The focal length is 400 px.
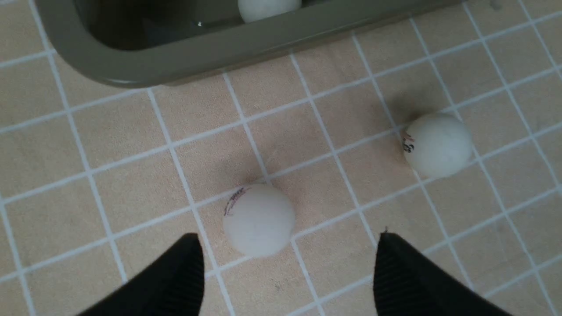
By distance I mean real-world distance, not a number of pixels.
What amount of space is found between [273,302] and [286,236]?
0.156 feet

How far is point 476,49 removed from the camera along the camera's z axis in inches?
11.59

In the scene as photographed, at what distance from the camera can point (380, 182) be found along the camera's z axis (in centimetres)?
25.7

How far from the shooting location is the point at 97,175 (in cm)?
22.9

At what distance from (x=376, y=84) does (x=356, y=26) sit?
0.099 meters

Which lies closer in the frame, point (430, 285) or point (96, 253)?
point (430, 285)

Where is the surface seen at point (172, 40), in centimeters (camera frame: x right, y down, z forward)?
(-7.0, -7.8, 25.3)

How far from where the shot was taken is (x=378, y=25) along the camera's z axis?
28.0 cm

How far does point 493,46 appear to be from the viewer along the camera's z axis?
29.8cm

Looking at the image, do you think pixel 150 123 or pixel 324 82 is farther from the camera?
pixel 324 82

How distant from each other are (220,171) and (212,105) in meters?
0.043

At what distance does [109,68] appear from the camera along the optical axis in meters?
0.155

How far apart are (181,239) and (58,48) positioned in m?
0.100

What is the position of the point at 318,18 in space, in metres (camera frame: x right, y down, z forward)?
(0.016, -0.063, 0.174)

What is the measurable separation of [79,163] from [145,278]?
16.8 cm

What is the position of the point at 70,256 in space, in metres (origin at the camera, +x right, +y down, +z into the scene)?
(-0.116, 0.051, 0.217)

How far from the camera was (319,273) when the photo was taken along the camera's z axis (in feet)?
0.780

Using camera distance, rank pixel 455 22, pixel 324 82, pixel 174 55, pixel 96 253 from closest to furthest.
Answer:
pixel 174 55, pixel 96 253, pixel 324 82, pixel 455 22

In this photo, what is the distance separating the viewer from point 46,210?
0.220m

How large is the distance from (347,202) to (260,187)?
2.60 inches

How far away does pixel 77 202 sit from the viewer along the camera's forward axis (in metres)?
0.224

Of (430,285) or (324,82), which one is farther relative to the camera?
(324,82)

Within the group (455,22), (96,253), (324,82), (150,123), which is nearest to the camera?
(96,253)
